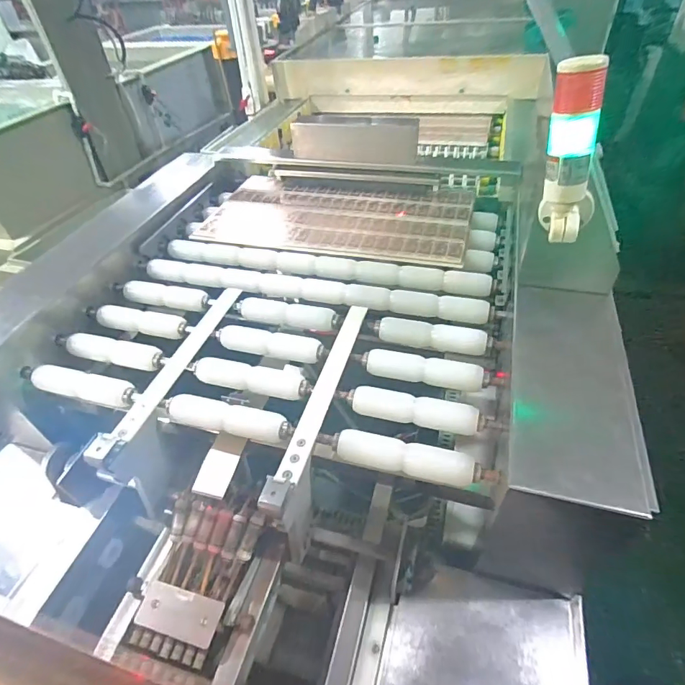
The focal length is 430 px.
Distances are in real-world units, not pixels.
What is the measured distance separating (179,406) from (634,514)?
0.590m

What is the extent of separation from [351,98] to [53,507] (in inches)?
58.01

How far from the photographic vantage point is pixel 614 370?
1.886 ft

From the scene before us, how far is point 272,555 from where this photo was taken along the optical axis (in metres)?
0.682

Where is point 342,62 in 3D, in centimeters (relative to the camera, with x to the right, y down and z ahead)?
(-0.1, -94.7, 146.3)

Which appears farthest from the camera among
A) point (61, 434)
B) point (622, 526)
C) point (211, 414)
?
point (622, 526)

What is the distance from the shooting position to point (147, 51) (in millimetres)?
2232

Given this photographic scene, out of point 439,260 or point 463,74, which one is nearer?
point 439,260

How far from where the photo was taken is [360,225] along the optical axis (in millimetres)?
986

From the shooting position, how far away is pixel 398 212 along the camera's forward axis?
101.9 centimetres

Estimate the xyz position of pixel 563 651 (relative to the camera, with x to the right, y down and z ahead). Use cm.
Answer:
(29.7, 41.7, 58.4)

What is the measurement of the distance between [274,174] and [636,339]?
6.111 feet

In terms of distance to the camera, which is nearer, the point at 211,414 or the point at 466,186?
the point at 211,414

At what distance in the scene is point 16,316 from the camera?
2.512 feet

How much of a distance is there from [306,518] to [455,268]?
1.762ft

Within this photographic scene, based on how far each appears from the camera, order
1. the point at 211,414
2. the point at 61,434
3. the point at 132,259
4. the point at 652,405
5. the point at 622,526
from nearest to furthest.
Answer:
the point at 211,414 → the point at 61,434 → the point at 132,259 → the point at 622,526 → the point at 652,405

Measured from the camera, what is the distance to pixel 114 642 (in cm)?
61.3

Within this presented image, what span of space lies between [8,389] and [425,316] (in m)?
0.740

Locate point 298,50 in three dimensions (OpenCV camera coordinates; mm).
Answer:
(-170, -1145, 1696)

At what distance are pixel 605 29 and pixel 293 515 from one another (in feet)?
8.809

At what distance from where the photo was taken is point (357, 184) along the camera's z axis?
1.122m

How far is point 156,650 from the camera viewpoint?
1.952 ft

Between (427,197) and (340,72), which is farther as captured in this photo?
(340,72)
